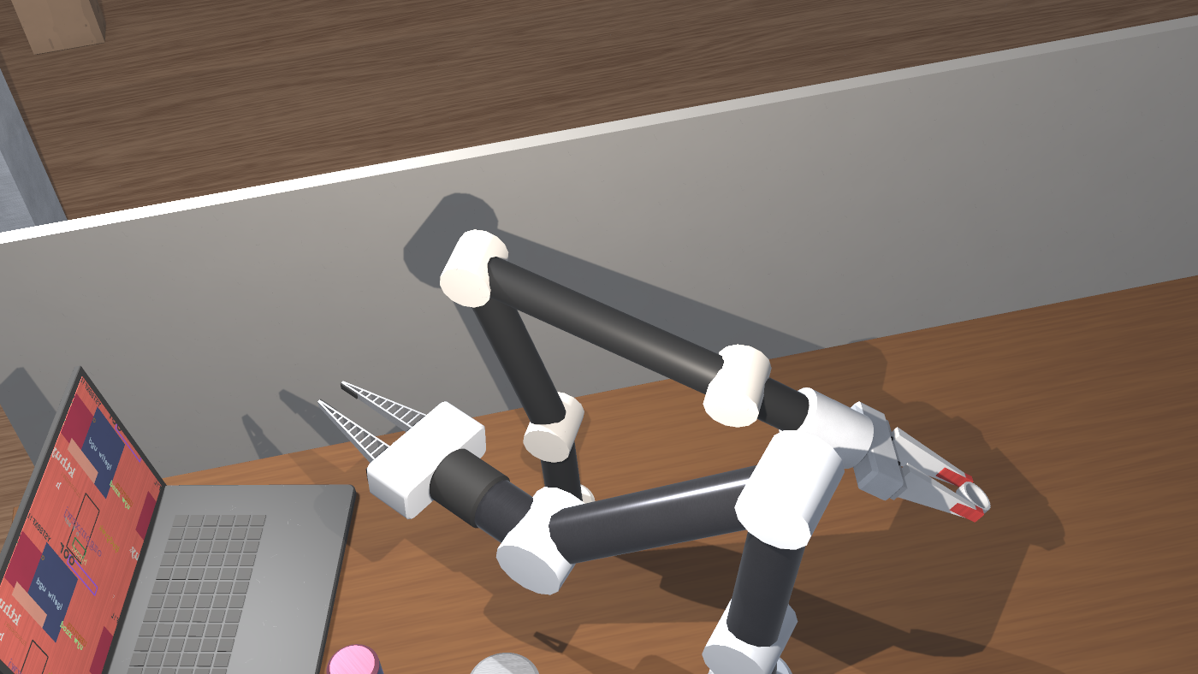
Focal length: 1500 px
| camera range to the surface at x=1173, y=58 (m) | 1.87 |
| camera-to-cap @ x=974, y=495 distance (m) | 1.54 |
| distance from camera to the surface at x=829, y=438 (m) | 1.42 |
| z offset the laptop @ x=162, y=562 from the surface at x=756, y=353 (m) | 0.35 |
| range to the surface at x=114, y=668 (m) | 1.66 |
